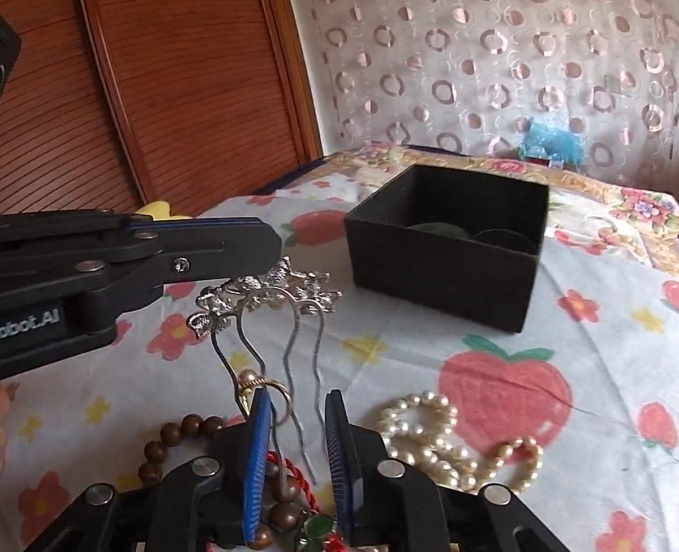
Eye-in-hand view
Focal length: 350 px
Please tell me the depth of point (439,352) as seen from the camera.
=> 19.7 cm
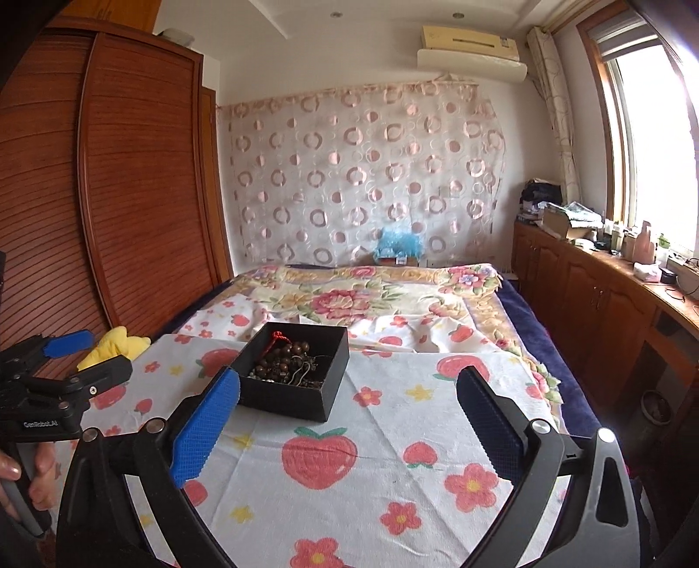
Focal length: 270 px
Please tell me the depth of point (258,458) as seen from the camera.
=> 23.8 cm
